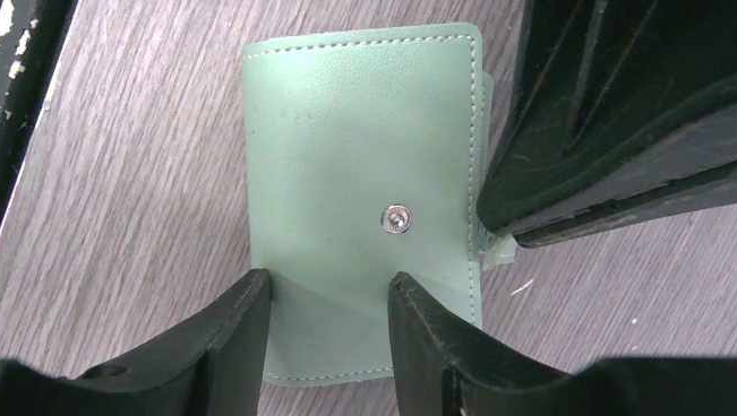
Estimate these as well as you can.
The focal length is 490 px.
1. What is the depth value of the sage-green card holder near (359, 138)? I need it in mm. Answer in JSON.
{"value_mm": 140}
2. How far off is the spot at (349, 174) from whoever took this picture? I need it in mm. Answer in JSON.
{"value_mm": 142}
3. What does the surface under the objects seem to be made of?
Wood or wood-look laminate
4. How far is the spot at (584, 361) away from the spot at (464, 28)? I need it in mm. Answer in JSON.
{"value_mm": 138}
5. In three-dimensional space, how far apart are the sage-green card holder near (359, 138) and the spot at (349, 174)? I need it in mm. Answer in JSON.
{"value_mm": 11}
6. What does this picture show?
A pale green, stitched wallet-like item with a metal snap lies on a grey-brown wood-grain surface, with black gripper fingers at the bottom and another dark gripper-like part touching its right side.
